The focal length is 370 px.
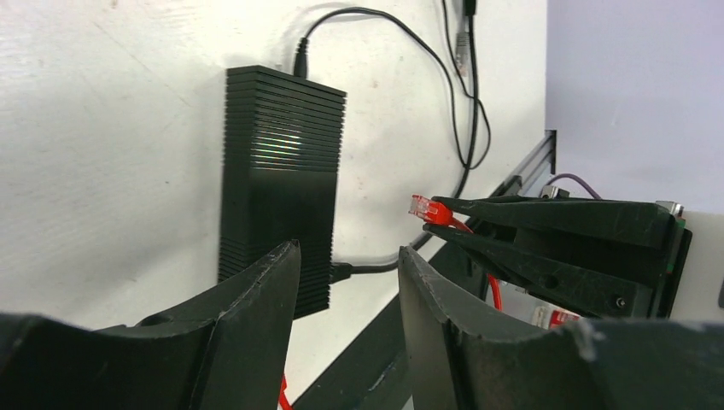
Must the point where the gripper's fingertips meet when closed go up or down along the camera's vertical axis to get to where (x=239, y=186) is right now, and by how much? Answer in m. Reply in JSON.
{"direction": "up", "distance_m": 0.029}

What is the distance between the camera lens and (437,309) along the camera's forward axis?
8.1 cm

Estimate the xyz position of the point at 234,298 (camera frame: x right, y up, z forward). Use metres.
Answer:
(-0.030, -0.021, 0.089)

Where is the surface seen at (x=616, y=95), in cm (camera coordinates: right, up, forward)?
(43.8, 19.5, 62.3)

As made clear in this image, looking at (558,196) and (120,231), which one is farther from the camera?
(558,196)

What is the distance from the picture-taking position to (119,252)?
0.167m

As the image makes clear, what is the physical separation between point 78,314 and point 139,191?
0.192 feet

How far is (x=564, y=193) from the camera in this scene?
0.262m

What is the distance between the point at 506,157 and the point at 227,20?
0.452 m

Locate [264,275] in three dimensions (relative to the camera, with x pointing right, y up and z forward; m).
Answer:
(-0.027, -0.019, 0.105)

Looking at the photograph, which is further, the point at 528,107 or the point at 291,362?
the point at 528,107

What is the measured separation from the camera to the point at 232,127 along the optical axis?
7.57 inches

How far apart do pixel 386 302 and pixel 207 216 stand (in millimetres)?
201

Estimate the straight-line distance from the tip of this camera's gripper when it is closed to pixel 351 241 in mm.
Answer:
145

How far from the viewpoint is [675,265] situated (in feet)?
0.603

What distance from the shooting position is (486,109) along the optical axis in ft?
1.505

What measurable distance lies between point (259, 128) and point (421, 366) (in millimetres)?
140

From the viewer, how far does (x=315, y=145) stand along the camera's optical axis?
0.706ft

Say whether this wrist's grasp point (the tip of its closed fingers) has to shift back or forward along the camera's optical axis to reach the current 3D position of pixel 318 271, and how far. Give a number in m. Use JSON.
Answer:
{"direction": "forward", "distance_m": 0.082}

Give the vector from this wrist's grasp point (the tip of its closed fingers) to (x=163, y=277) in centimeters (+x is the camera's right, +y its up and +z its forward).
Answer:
(-9.3, -1.7, 3.5)

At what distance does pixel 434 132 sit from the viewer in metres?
0.369

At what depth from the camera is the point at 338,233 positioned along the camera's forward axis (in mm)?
281

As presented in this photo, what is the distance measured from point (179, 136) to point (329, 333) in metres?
0.184

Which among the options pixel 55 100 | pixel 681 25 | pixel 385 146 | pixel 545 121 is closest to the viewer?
pixel 55 100

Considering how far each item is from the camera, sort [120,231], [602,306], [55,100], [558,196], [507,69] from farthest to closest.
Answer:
[507,69], [558,196], [602,306], [120,231], [55,100]

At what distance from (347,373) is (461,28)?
354mm
